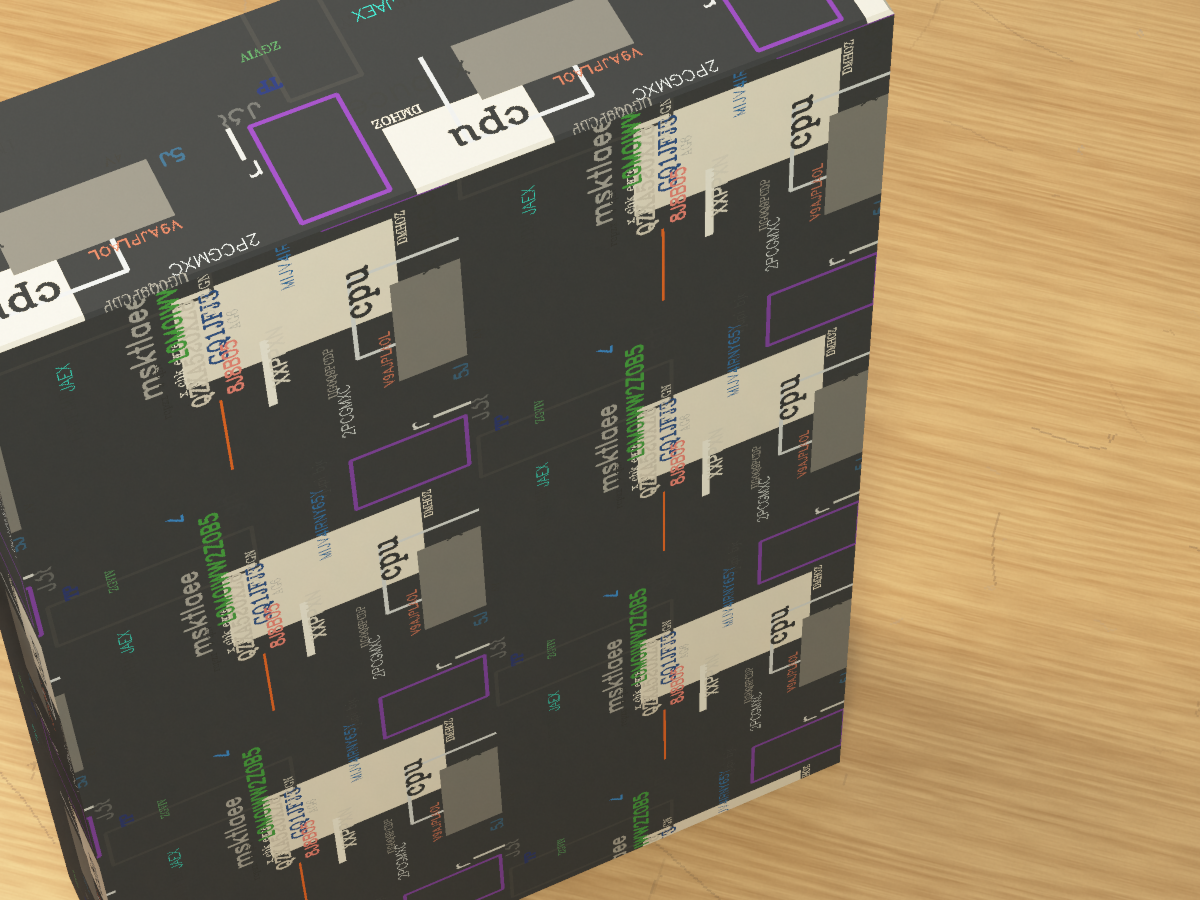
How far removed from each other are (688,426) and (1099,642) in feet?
0.725

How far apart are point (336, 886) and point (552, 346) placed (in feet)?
0.642

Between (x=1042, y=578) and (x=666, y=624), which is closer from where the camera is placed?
(x=666, y=624)

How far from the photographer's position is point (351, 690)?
85.7 centimetres

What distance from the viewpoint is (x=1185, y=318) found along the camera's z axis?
3.522ft

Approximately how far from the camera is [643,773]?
95.1 cm

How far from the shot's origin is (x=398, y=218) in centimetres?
72.9

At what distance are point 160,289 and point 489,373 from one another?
9.2cm

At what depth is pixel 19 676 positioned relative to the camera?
0.878 metres

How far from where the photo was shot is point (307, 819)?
0.893 metres

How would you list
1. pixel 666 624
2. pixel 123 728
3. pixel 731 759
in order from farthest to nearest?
1. pixel 731 759
2. pixel 666 624
3. pixel 123 728

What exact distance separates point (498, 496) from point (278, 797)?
0.105 m

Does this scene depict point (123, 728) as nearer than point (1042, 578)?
Yes

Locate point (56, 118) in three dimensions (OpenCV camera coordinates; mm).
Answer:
(-104, -64, 736)

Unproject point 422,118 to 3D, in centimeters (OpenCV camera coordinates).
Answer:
(-3.4, -6.4, 73.5)

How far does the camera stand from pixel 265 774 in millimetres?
869

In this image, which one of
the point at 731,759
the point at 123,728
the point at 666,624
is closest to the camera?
the point at 123,728

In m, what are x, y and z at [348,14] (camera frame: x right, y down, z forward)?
(-0.049, -0.085, 0.750)

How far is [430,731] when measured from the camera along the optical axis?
887 millimetres

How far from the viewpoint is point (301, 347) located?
2.451ft

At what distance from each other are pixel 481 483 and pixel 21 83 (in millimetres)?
364

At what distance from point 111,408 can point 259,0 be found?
0.428 meters
